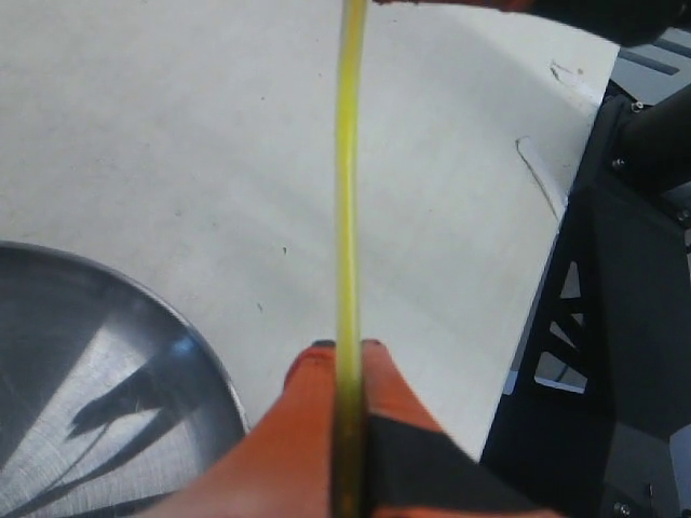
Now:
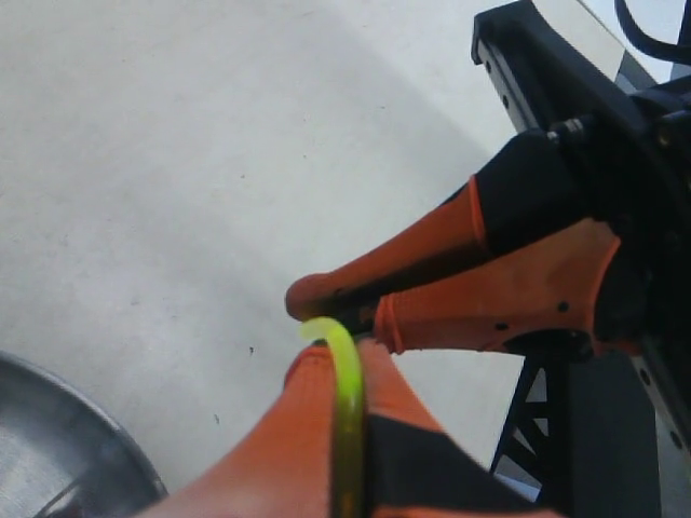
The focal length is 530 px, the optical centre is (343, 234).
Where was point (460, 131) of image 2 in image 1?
[477, 38]
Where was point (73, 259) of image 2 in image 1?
[122, 179]
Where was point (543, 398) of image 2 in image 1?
[577, 293]
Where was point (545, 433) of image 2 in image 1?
[582, 324]
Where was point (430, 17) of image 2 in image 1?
out of view
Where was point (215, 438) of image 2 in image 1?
[259, 323]
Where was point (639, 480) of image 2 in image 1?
[680, 363]
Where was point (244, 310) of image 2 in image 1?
[275, 216]
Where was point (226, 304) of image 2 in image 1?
[258, 212]
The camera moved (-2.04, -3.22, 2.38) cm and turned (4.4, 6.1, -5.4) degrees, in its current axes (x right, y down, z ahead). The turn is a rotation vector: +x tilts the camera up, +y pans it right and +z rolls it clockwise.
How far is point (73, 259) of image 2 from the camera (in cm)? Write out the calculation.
Match in image 1: (122, 179)
Lens distortion: small
Corrected for the turn = (122, 179) rotated by (-4.4, -6.1, 5.4) degrees = (59, 194)
Shift in y = 194 - 259 = -65 px
Pixels from centre = 194 - 234 = -40 px
Depth = (focal length · move down - pixels from centre · move ahead) / shift = (530 · (-3.22) - (-40) · 2.38) / (-65) = (-1706.6 - (-95.2)) / (-65) = -1611.4 / (-65) = 24.8 cm
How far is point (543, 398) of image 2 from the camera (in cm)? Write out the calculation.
Match in image 1: (577, 293)
Lens distortion: small
Corrected for the turn = (577, 293) rotated by (-4.4, -6.1, 5.4) degrees = (507, 350)
Shift in y = 350 - 398 = -48 px
Pixels from centre = 350 - 234 = 116 px
Depth = (focal length · move down - pixels from centre · move ahead) / shift = (530 · (-3.22) - 116 · 2.38) / (-48) = (-1706.6 - 276.08) / (-48) = -1982.68 / (-48) = 41.3 cm
